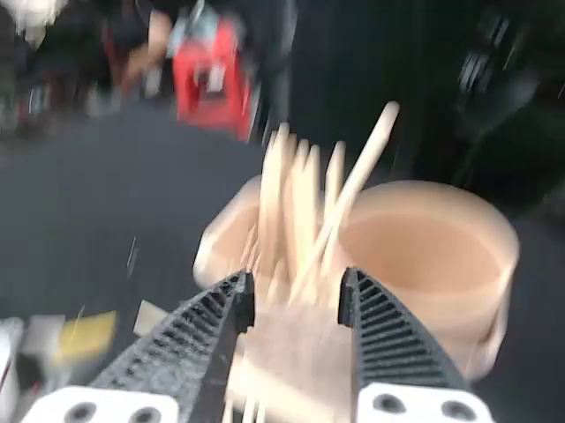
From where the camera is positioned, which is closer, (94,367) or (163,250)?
(94,367)

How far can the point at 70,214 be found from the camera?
45.1 cm

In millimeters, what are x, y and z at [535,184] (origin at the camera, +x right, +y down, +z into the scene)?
(429, -35, 670)

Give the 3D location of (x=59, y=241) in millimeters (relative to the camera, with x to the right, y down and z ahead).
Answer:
(-229, 38, 422)

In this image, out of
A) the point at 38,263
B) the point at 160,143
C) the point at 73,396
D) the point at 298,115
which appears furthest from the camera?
the point at 298,115

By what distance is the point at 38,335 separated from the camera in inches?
13.76

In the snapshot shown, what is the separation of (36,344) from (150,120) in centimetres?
33.6

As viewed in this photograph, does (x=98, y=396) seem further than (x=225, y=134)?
No

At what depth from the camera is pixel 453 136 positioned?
63.9 centimetres

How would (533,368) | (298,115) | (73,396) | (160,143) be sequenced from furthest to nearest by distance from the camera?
(298,115)
(160,143)
(533,368)
(73,396)

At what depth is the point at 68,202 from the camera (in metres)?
0.467

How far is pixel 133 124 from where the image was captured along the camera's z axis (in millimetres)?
571

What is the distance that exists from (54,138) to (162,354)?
57.0 cm

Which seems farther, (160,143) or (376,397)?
(160,143)

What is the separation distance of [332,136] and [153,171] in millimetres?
324

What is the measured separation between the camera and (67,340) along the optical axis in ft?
1.132

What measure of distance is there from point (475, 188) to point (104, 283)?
0.594m

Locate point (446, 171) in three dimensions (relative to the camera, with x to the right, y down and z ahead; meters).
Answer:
(0.281, -0.057, 0.671)

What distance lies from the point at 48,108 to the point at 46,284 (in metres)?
1.019

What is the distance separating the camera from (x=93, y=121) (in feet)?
1.926

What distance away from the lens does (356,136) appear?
2.178 ft

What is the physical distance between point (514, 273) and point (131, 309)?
13.92 inches

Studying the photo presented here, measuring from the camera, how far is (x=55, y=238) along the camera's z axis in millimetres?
426
